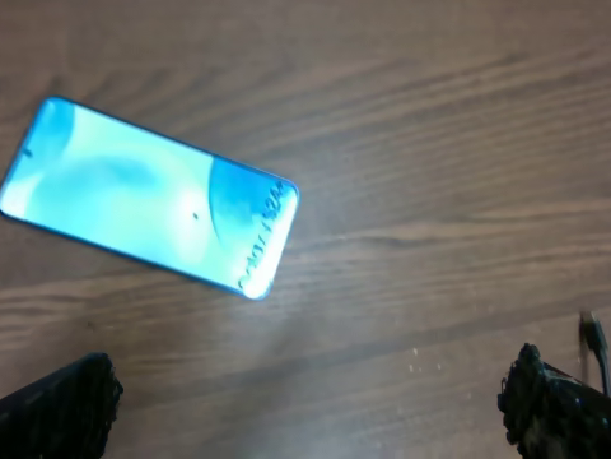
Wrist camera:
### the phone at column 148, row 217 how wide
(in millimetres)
72 mm.

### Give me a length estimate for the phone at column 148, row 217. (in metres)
0.158 m.

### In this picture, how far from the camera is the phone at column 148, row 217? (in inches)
9.4 in.

